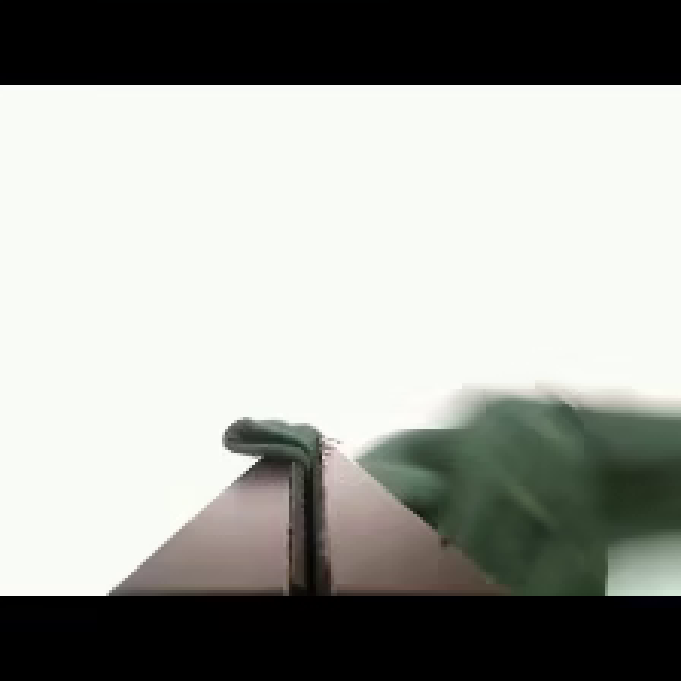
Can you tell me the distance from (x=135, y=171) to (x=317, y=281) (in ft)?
0.47

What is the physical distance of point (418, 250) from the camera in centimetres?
55.8

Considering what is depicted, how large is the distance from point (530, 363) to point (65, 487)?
0.36 metres

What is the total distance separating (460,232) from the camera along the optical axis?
0.58 m

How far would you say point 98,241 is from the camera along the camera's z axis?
0.45 metres

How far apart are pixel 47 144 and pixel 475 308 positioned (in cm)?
32.9

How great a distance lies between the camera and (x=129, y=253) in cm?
45.6

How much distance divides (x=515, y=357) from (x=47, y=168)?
0.37 metres

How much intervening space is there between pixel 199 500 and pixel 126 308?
126 millimetres

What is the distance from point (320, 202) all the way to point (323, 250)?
0.04 metres

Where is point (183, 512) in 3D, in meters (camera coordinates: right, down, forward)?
(-0.081, 0.097, 0.441)

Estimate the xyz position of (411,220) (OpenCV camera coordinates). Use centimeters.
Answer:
(7.2, -10.1, 56.0)

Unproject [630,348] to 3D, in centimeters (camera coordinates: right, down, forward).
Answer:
(27.6, -0.4, 64.2)

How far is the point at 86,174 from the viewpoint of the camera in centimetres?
45.0

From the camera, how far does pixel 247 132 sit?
19.89 inches

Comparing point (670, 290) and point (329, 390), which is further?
point (670, 290)

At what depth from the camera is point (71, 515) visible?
414 millimetres

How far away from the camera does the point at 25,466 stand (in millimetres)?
409

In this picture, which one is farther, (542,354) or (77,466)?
(542,354)

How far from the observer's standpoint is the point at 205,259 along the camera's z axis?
478mm

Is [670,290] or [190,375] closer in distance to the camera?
[190,375]
